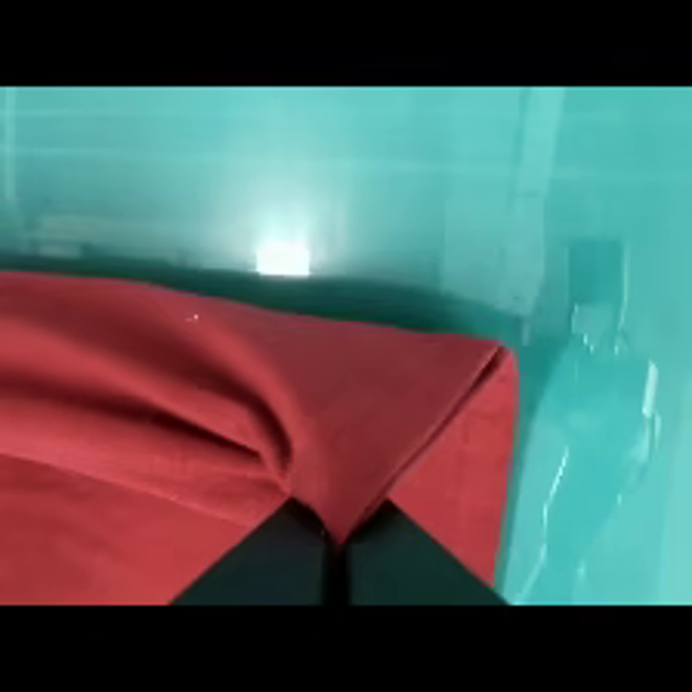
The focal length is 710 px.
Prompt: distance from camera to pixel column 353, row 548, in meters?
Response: 0.128 m from the camera.

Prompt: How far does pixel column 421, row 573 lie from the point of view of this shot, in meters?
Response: Depth: 0.115 m.

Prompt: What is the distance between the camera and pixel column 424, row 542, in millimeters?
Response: Maybe 128 mm.

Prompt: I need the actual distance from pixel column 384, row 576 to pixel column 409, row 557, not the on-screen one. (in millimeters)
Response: I'd say 8 mm.

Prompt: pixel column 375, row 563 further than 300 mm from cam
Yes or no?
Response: no

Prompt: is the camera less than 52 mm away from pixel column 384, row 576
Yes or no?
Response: no

